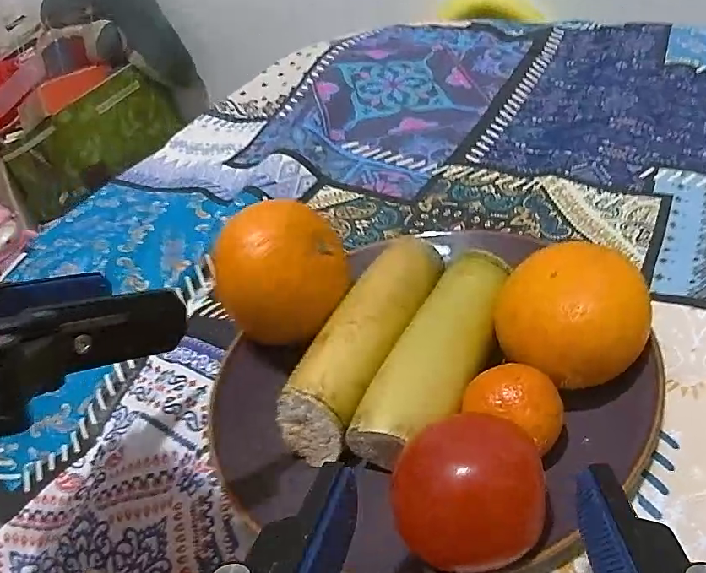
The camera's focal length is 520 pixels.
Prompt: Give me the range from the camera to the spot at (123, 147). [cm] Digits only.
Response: 140.8

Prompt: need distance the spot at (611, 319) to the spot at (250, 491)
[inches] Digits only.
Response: 5.9

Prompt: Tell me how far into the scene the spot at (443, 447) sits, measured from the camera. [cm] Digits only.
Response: 13.7

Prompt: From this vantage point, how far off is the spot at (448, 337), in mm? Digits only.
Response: 199

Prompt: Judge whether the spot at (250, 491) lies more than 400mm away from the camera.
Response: No

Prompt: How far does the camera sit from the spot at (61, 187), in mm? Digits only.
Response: 1360

